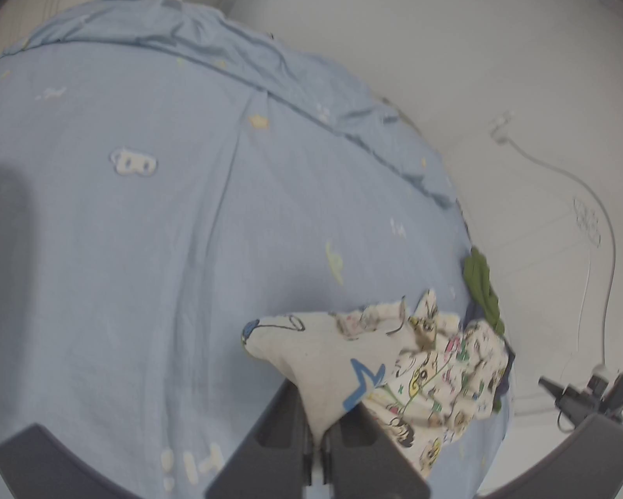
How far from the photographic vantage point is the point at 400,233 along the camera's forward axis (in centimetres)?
37.1

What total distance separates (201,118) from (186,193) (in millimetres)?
128

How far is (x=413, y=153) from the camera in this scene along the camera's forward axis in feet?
1.776

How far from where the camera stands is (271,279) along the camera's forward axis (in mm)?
184

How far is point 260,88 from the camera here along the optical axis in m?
0.326

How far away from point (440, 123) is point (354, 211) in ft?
4.990

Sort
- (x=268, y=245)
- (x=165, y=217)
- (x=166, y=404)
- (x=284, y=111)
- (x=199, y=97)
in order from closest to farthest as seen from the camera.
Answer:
(x=166, y=404)
(x=165, y=217)
(x=268, y=245)
(x=199, y=97)
(x=284, y=111)

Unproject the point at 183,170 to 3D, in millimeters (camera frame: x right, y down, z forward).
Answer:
(-128, -81, 177)

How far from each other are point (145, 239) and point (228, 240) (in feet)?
0.232

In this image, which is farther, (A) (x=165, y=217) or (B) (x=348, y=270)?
(B) (x=348, y=270)

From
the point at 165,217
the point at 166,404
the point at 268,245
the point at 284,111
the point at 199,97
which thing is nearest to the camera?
the point at 166,404

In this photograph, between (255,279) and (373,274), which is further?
(373,274)

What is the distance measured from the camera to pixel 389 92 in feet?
3.782

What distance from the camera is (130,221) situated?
132 millimetres

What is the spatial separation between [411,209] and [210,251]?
1.506 ft

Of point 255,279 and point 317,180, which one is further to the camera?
point 317,180

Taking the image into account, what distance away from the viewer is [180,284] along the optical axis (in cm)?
13.7

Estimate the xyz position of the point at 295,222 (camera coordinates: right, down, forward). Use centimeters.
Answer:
(-1.8, -3.1, 23.1)

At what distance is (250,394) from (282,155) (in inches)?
11.05

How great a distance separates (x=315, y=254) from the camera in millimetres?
228

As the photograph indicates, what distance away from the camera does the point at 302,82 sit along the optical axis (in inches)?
14.11

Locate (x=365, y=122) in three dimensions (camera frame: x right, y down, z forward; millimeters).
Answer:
(129, -309, 440)

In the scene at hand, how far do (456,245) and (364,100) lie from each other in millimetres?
536
